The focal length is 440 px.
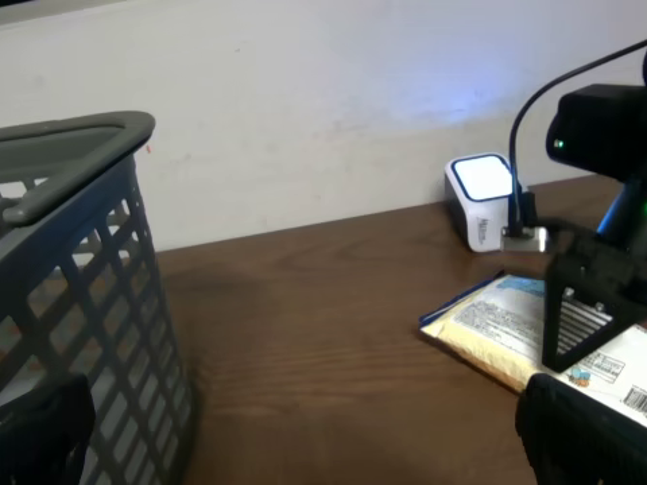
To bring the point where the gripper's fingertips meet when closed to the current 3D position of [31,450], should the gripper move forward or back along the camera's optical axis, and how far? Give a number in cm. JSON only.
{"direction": "back", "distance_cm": 2.4}

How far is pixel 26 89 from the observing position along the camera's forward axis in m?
0.57

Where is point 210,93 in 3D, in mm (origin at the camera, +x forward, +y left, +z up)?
(594, 155, 205)

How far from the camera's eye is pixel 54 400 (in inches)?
3.06

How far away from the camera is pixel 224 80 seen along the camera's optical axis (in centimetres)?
58.8

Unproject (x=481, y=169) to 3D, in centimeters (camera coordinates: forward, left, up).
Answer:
(59.2, -21.0, 9.8)

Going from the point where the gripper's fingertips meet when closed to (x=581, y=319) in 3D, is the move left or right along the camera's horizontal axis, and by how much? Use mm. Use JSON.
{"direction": "right", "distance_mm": 192}

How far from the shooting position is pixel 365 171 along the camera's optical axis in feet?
2.20

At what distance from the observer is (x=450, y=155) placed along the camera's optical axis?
26.32 inches

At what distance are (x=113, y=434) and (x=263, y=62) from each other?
0.49m

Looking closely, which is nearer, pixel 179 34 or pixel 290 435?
pixel 290 435

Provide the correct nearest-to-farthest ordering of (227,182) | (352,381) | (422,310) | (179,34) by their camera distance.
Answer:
(352,381) → (422,310) → (179,34) → (227,182)

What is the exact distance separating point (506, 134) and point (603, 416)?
653 mm

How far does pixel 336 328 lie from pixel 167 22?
0.44 m

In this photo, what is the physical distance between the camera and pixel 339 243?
2.113 ft

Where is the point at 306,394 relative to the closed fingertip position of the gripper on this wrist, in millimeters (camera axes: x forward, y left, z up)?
(323, 11, -111)

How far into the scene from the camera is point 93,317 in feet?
0.76

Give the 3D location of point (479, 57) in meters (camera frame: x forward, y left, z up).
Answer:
(0.604, -0.211, 0.252)

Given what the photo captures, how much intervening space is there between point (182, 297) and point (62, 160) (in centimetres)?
30.6

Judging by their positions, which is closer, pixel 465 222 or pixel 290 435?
pixel 290 435

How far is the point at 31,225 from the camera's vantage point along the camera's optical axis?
7.12 inches

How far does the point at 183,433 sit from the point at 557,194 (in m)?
0.60

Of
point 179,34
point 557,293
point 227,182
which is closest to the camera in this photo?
point 557,293

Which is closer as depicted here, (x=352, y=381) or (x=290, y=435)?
(x=290, y=435)

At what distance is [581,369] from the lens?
0.36 metres

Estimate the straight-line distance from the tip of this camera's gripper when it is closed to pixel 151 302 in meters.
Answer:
0.23

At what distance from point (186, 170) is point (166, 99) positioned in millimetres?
105
